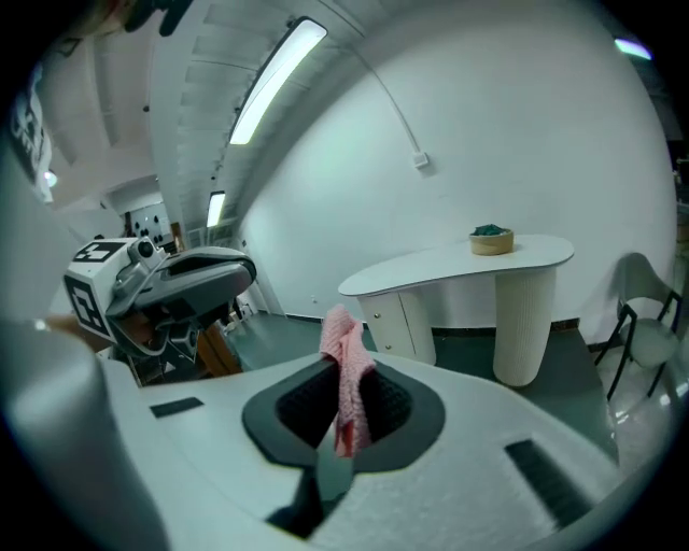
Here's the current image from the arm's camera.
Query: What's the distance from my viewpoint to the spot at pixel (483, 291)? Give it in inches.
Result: 36.3 inches
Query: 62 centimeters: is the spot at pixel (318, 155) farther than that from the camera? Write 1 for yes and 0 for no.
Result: 1
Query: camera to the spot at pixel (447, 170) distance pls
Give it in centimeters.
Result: 81.8 centimeters
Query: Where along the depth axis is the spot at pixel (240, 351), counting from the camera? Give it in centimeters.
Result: 224.4 centimeters
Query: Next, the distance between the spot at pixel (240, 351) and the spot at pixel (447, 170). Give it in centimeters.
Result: 341.1 centimeters
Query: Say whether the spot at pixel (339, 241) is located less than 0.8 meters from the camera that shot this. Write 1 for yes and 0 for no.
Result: 0
